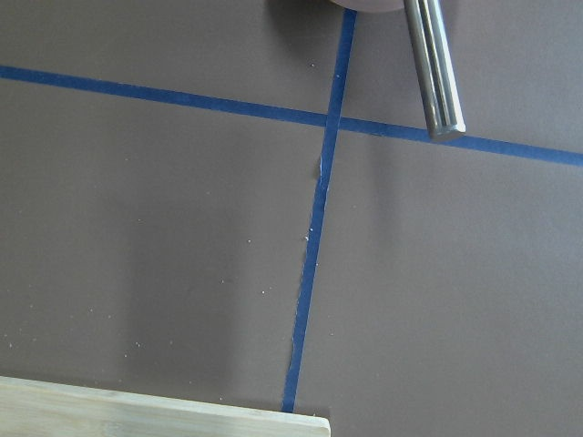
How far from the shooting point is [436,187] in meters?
0.340

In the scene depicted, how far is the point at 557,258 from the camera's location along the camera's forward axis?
1.123ft

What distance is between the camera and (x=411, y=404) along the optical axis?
34.8 centimetres

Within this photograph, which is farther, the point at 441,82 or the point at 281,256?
the point at 281,256

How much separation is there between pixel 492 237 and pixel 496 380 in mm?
119

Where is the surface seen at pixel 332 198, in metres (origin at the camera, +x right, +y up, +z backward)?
(0.032, 0.015, -0.340)

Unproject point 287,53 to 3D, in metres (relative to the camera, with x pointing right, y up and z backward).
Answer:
(-0.004, 0.130, -0.335)

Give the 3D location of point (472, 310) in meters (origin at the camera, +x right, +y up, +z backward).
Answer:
(0.147, -0.077, -0.344)

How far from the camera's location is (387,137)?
1.108 feet

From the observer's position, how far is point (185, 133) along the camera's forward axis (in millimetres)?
338

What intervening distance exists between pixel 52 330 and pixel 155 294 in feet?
0.297

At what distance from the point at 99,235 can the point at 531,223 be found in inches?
13.79

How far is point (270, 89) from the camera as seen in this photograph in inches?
13.22

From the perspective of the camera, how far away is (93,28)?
1.095 ft

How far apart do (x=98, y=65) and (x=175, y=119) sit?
74mm

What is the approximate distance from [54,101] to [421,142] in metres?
0.296

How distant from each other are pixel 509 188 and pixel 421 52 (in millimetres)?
166

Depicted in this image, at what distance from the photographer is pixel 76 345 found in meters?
0.346

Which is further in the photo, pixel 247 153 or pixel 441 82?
pixel 247 153

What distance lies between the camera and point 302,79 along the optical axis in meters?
0.335
